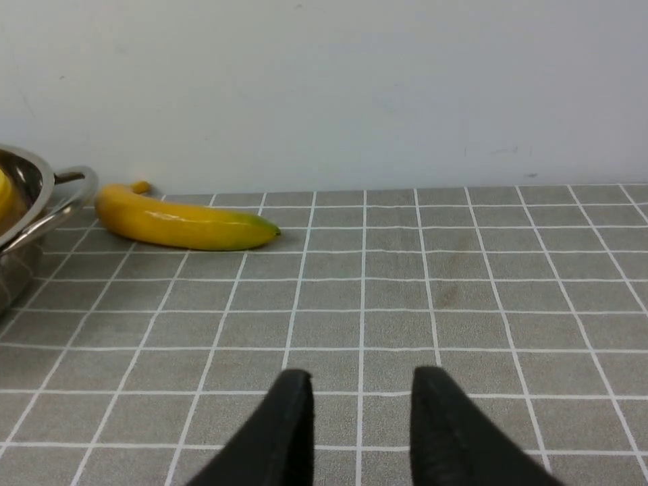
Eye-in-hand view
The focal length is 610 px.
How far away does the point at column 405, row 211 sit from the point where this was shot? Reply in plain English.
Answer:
The depth of the point at column 405, row 211 is 50.5cm.
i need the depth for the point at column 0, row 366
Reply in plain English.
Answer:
The distance from the camera to the point at column 0, row 366 is 36.4cm.
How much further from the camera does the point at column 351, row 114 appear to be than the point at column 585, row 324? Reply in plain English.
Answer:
Measured from the camera, the point at column 351, row 114 sits behind the point at column 585, row 324 by 15.0cm.
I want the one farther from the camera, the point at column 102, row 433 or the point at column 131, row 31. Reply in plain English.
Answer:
Between the point at column 102, row 433 and the point at column 131, row 31, the object deeper in the scene is the point at column 131, row 31.
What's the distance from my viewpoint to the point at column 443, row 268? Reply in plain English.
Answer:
The distance from the camera to the point at column 443, row 268 comes out to 42.9cm.
